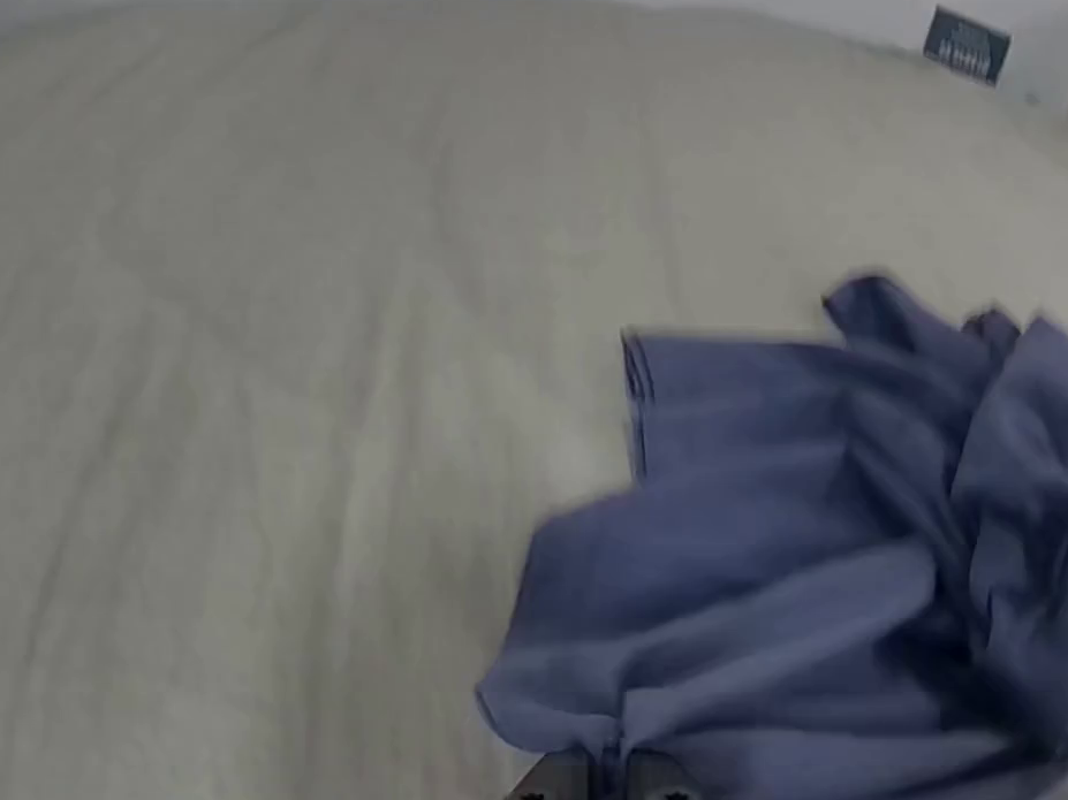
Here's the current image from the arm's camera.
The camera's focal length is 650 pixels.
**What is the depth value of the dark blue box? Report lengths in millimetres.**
903

